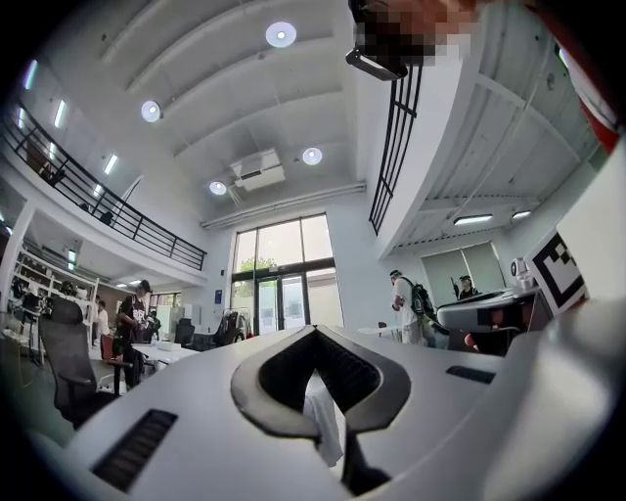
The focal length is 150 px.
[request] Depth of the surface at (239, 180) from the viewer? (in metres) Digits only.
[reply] 4.22
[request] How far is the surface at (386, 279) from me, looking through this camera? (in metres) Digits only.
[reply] 3.83
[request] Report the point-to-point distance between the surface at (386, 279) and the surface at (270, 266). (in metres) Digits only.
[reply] 3.61
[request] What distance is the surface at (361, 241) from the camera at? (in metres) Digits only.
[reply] 4.37
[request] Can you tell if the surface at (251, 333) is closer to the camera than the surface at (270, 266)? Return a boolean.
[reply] True
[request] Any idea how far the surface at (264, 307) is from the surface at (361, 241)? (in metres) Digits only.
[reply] 3.66
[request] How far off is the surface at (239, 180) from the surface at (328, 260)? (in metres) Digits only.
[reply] 3.87
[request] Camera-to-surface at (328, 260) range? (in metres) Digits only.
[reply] 4.55
